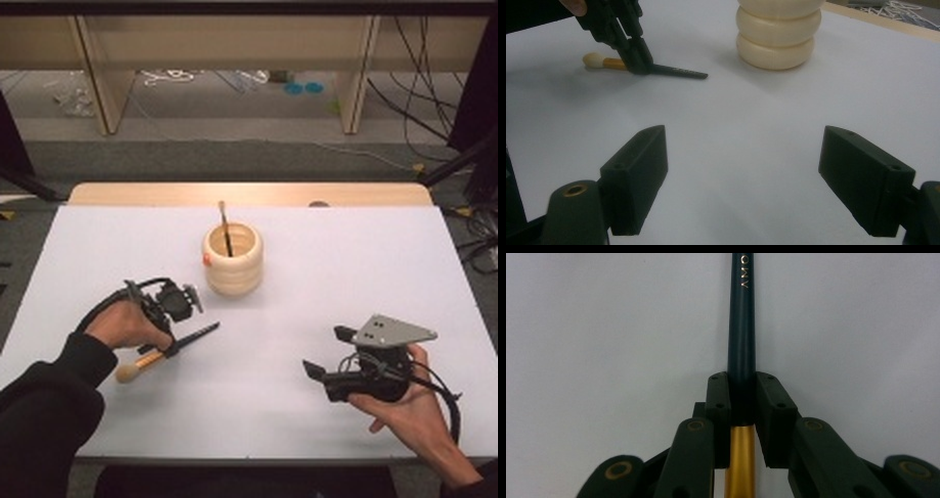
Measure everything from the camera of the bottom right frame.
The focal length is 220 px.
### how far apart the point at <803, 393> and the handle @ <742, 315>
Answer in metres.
around 0.050m

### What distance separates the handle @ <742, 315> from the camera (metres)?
around 0.086m

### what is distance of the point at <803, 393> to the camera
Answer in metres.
around 0.107m

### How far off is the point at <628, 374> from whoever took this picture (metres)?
around 0.109m

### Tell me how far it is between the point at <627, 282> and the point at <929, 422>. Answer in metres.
around 0.158m

